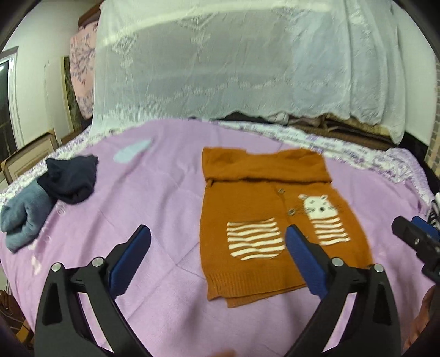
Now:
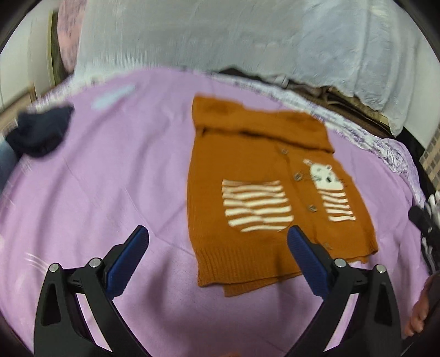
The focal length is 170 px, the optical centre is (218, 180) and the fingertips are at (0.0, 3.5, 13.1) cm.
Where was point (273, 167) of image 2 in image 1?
[270, 206]
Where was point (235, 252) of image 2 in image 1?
[236, 274]
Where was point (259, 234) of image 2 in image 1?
[255, 261]
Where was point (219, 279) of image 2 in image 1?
[222, 294]
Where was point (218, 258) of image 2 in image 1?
[222, 279]
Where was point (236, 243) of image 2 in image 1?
[236, 268]
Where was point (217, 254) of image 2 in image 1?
[221, 276]
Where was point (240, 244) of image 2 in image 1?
[240, 269]
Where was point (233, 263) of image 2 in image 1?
[233, 282]
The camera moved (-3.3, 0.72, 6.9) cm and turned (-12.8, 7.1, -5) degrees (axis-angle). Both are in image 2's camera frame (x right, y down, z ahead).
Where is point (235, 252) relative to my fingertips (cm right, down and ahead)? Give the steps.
Same point in image 1: (236, 274)
Lens distortion: noticeable, but triangulation still works here
Corrected for the turn = (236, 274) rotated by (12.8, -7.1, 5) degrees = (208, 229)
Parallax in x = 208 − 235 = -27 px
Pixels from centre = 208 − 218 = -10 px
Depth = (focal length × move right − pixels from centre × move ahead) ÷ parallax = (170 × (-3.3) − (-10) × 6.9) ÷ (-27) = (-561 − (-69)) ÷ (-27) = -492 ÷ (-27) = 18.2 cm
Right of the camera ≈ 1.9 cm
Down from the camera ≈ 8.3 cm
Offset = (right, down, depth) − fingertips = (1.9, 8.3, 18.2) − (0.0, 3.5, 13.1) = (1.9, 4.8, 5.1) cm
Between the fingers? no
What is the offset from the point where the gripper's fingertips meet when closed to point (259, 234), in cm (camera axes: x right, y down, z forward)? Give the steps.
Same point in image 1: (255, 261)
Lens distortion: noticeable, but triangulation still works here
Corrected for the turn = (255, 261) rotated by (12.8, -7.1, 5) degrees = (226, 219)
Parallax in x = 226 − 259 = -33 px
Pixels from centre = 226 − 218 = 8 px
Depth = (focal length × move right − pixels from centre × move ahead) ÷ parallax = (170 × (-3.3) − 8 × 6.9) ÷ (-33) = (-561 − 55.2) ÷ (-33) = -616.2 ÷ (-33) = 18.7 cm
Right of the camera ≈ 4.7 cm
Down from the camera ≈ 6.3 cm
Offset = (right, down, depth) − fingertips = (4.7, 6.3, 18.7) − (0.0, 3.5, 13.1) = (4.7, 2.8, 5.6) cm
Between the fingers? no
